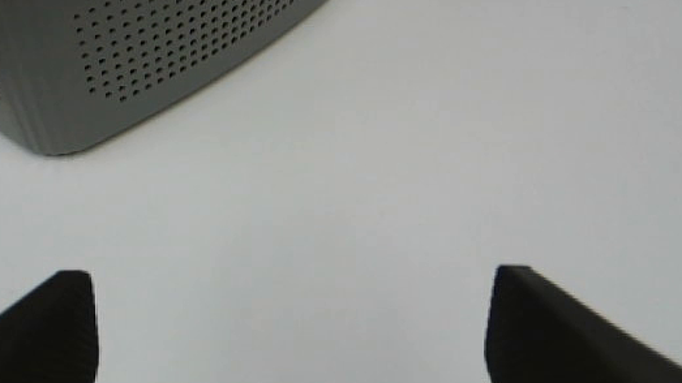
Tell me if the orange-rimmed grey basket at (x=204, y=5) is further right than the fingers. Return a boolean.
false
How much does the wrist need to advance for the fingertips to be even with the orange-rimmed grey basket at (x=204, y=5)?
approx. 36.1 centimeters
